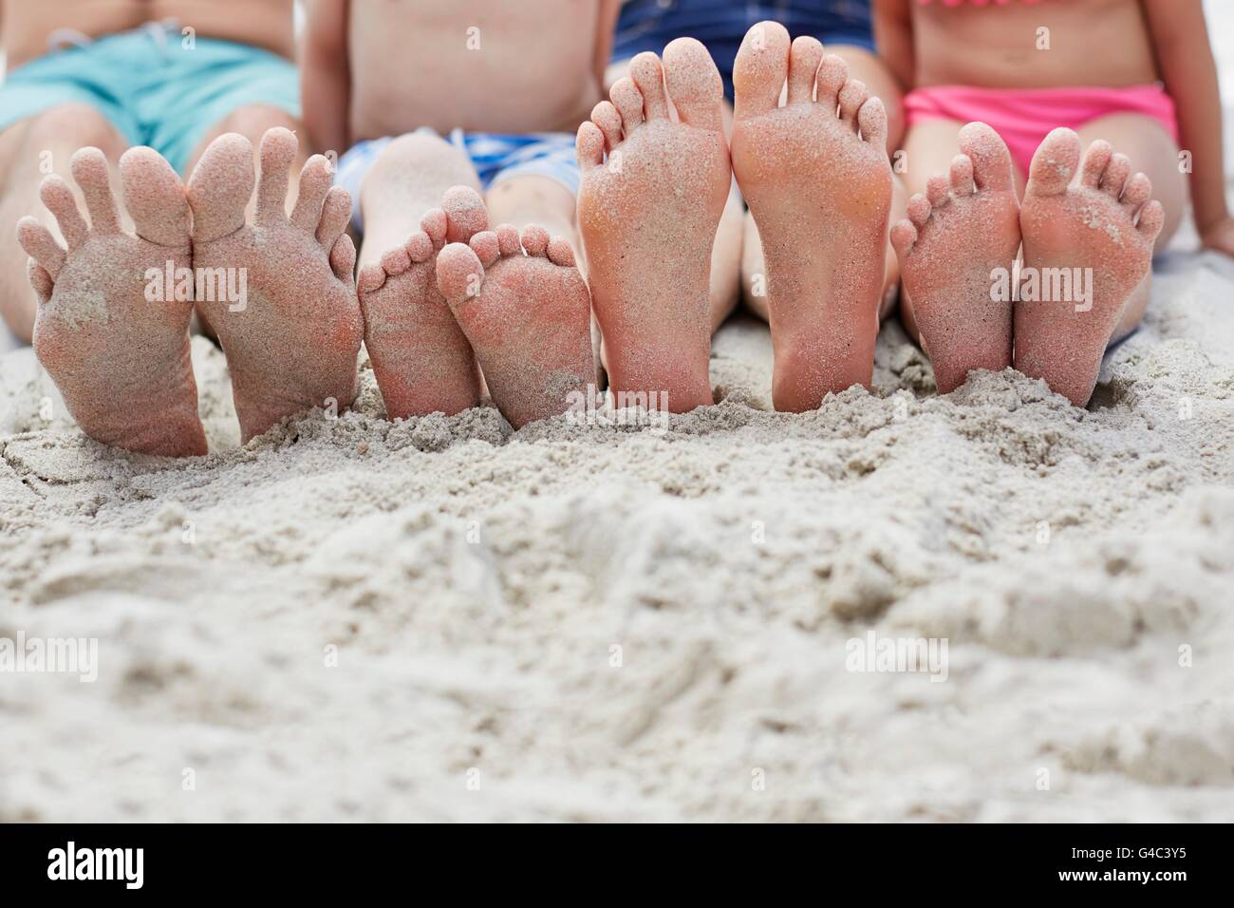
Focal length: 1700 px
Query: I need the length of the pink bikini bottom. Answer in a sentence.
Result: From one end to the other, the pink bikini bottom is roughly 0.23 m.
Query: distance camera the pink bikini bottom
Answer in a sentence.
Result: The distance from the camera to the pink bikini bottom comes out to 1.46 m.
